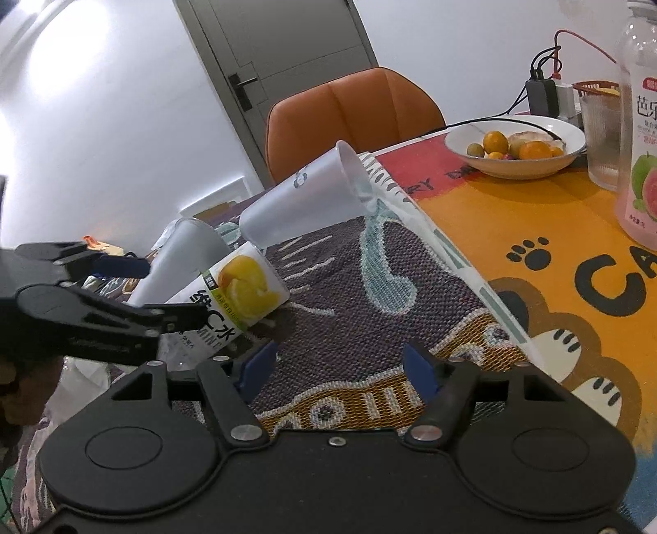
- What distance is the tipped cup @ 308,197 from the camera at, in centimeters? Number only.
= 29.6
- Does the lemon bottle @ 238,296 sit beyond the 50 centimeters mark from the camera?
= no
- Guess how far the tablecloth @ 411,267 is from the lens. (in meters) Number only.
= 0.215
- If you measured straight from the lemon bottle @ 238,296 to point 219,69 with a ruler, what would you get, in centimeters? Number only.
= 158.9
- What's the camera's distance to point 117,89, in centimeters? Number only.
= 114.7
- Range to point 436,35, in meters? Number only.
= 0.784
